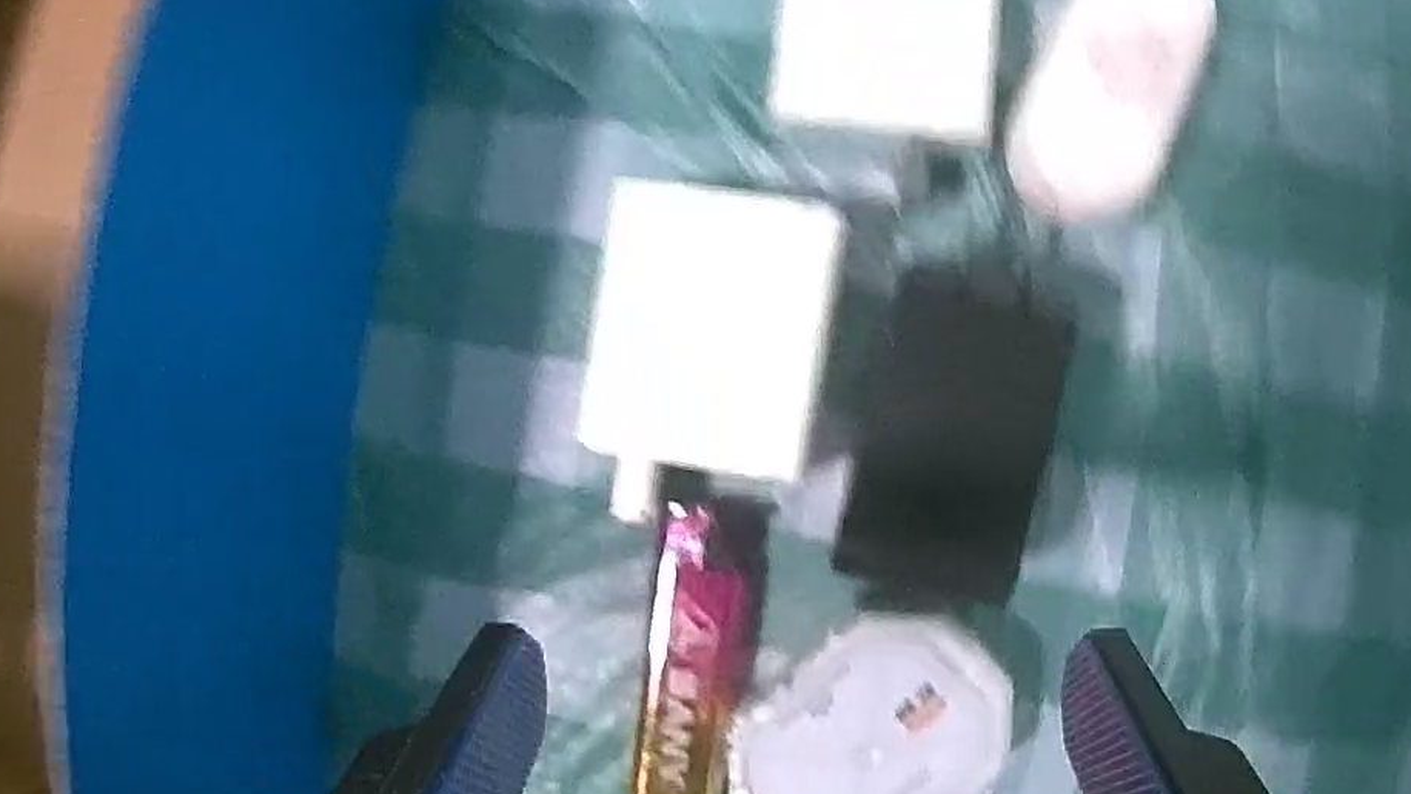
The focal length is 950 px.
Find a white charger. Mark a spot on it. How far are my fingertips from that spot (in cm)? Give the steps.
Where the fingertips would meet: pixel (811, 666), depth ≈ 12.9 cm
White charger: pixel (717, 341), depth ≈ 19.7 cm
Forward = object depth − fingertip depth = 19.7 − 12.9 = 6.8 cm
Right of the fingertips ≈ -1.9 cm
Down from the fingertips ≈ -4.9 cm
Distance = √(forward² + right² + down²) = √(6.8² + (-1.9)² + (-4.9)²) = 8.6 cm
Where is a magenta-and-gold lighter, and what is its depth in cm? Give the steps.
Position in the image: (698, 665)
Edges: (650, 644), (757, 656)
Apparent span = √((757 − 650)² + (656 − 644)²) = 108 px
Real span ≈ 2.6 cm
Distance = focal length × real span ÷ apparent span = 950 × 2.6 ÷ 108 = 22.9 cm
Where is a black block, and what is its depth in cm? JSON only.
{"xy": [960, 434], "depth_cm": 18.1}
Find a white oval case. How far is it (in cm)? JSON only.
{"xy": [1114, 87], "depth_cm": 19.3}
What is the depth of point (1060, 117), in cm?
19.4
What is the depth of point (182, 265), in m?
0.147
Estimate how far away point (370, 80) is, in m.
0.203
